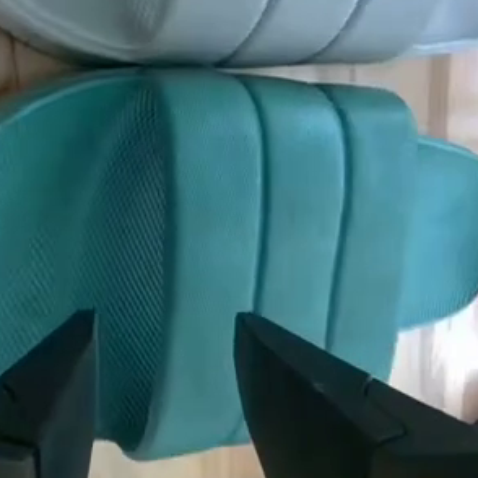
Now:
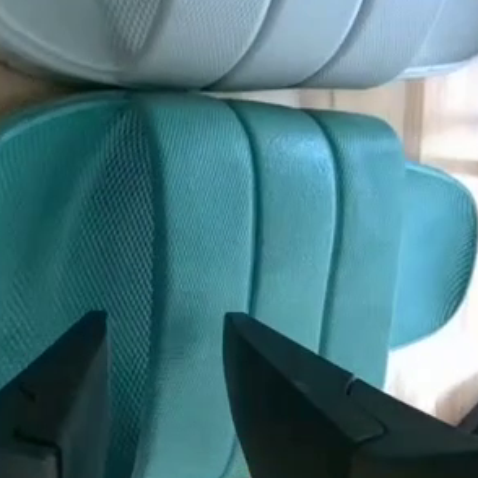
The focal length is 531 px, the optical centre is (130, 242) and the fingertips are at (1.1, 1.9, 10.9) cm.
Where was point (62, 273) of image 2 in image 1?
[80, 239]
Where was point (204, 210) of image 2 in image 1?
[214, 182]
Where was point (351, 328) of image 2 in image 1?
[361, 302]
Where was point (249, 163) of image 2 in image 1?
[259, 137]
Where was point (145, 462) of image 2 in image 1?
[158, 416]
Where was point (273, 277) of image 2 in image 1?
[282, 247]
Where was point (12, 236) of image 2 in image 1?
[33, 203]
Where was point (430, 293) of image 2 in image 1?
[452, 272]
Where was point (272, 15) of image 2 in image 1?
out of view
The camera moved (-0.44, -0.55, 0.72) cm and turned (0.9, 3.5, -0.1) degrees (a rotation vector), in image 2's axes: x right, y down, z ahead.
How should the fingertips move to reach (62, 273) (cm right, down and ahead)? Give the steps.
In image 1: (80, 239)
Lens distortion: small
With the camera's turn undone = (80, 239) rotated by (-0.9, -3.5, 0.1) degrees = (47, 247)
Parallax in y = 247 - 273 = -26 px
Pixels from centre = 247 - 242 = 5 px
Depth = (focal length · move down - pixels from centre · move ahead) / parallax = (531 · (-0.55) - 5 · 0.72) / (-26) = (-292.05 - 3.6) / (-26) = -295.65 / (-26) = 11.4 cm
Right of the camera = (x - centre x) · depth / focal length = (62 - 130) · 11.4 / 531 = -1.5 cm
Down from the camera = (y - centre y) · depth / focal length = (273 - 242) · 11.4 / 531 = 0.7 cm
From the fingertips = (right, down, depth) - fingertips = (-1.5, 0.7, 11.4) - (1.1, 1.9, 10.9) = (-2.6, -1.2, 0.5) cm
If I closed now, would that point be between the fingertips? maybe
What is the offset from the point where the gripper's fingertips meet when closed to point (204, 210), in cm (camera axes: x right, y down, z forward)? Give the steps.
In image 1: (214, 182)
Lens distortion: small
With the camera's turn undone = (214, 182) rotated by (-0.9, -3.5, 0.1) degrees = (181, 191)
Parallax in x = 181 - 204 = -23 px
Pixels from centre = 181 - 130 = 51 px
Depth = (focal length · move right - pixels from centre · move ahead) / parallax = (531 · (-0.44) - 51 · 0.72) / (-23) = (-233.64 - 36.72) / (-23) = -270.36 / (-23) = 11.8 cm
Right of the camera = (x - centre x) · depth / focal length = (204 - 130) · 11.8 / 531 = 1.6 cm
Down from the camera = (y - centre y) · depth / focal length = (210 - 242) · 11.8 / 531 = -0.7 cm
From the fingertips = (right, down, depth) - fingertips = (1.6, -0.7, 11.8) - (1.1, 1.9, 10.9) = (0.5, -2.6, 0.9) cm
If I closed now, would that point be between the fingertips? no
